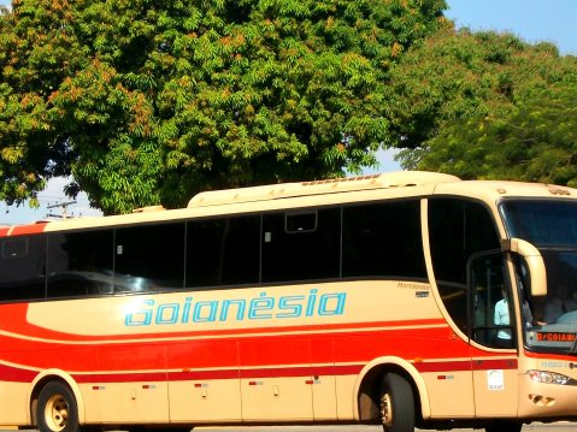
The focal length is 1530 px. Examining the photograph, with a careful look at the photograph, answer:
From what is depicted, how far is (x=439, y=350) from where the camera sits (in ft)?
62.2

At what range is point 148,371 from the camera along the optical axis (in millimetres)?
22152

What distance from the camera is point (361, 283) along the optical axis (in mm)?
19784

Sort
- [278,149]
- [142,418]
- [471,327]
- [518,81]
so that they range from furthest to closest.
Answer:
[518,81] → [278,149] → [142,418] → [471,327]

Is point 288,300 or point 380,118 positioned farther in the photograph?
point 380,118

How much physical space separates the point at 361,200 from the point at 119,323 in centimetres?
442

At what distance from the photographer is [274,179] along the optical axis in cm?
4033

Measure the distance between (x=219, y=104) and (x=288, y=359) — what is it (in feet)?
61.9

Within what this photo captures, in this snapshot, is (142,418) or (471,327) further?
(142,418)

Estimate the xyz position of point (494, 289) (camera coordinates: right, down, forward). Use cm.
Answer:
(250, 89, 1859)

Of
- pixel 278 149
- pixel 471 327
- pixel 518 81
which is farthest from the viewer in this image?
pixel 518 81

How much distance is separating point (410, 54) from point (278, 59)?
677cm

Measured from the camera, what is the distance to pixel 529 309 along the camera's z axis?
60.0 feet

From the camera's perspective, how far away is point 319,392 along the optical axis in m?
20.2

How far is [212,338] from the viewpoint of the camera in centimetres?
2140

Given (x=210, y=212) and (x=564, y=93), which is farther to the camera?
(x=564, y=93)

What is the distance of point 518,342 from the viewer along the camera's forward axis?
720 inches

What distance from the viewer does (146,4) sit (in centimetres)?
4036

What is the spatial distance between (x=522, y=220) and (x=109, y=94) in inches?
854

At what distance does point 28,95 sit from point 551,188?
2270 centimetres

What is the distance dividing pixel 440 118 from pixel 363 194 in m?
26.2

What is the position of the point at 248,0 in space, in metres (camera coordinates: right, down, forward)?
(-1.06, -5.75, 40.97)

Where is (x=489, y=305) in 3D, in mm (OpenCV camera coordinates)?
(2444, 1083, 18616)
